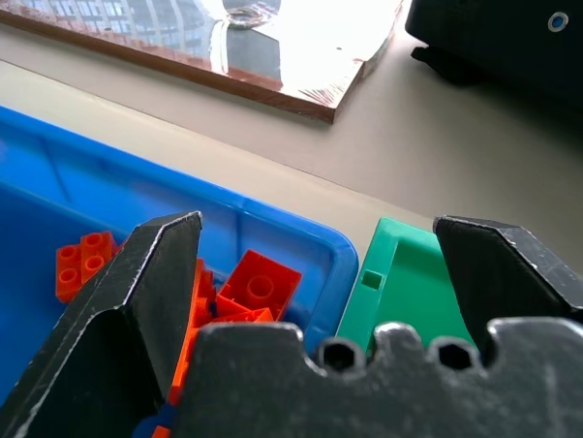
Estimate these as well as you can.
The point at (463, 107) — depth, in cm?
36.4 cm.
The point at (145, 299) — depth, in cm?
6.4 cm.
The point at (20, 205) — depth, in cm?
23.4 cm.
The point at (178, 93) — depth, in cm?
34.2 cm.
